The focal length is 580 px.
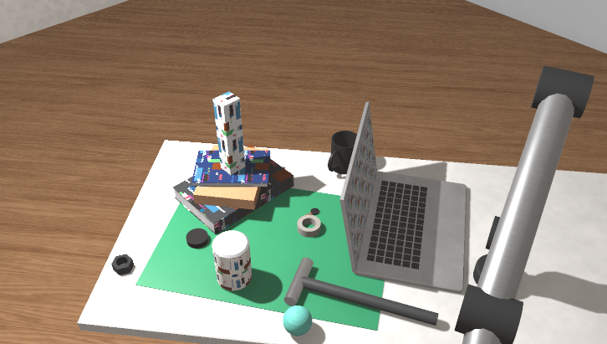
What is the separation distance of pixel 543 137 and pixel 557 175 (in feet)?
2.243

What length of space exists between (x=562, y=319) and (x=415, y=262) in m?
0.304

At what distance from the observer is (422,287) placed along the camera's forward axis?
1.201 metres

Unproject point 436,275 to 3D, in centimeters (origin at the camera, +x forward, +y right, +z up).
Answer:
(120.7, 27.7, -21.7)

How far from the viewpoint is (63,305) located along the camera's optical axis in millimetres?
2228

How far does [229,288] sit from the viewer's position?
1.179 metres

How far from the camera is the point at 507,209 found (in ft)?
2.721

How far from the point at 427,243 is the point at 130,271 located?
64.8 centimetres

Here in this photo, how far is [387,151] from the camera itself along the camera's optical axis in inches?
116.58

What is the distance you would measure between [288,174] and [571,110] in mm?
699

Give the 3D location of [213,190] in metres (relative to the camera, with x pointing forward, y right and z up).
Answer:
(1.323, -0.206, -0.042)

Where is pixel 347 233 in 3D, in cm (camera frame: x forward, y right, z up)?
(114.5, 8.7, -12.1)

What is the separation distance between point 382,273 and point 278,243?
0.240 metres

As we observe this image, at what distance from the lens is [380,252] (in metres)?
1.254

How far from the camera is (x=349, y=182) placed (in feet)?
3.713

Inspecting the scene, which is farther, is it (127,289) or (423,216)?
(423,216)

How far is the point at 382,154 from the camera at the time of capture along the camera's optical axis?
2946 millimetres

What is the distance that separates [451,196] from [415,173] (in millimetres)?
120

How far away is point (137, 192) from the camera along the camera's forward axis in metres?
2.718
